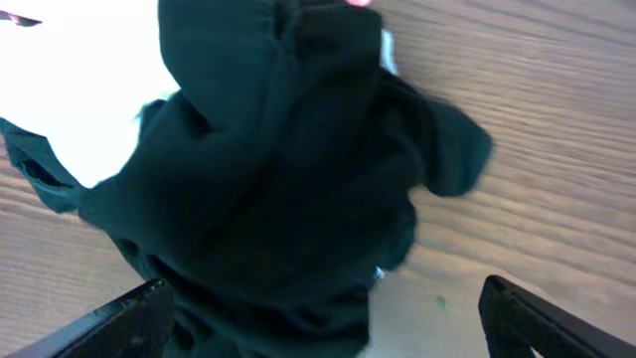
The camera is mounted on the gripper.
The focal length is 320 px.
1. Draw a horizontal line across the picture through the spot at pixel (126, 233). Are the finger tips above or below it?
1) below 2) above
1
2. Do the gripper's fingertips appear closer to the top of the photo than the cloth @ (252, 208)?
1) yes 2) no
2
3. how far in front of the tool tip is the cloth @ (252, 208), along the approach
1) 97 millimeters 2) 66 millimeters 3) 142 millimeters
2
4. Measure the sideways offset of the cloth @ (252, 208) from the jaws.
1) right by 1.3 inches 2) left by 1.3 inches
2
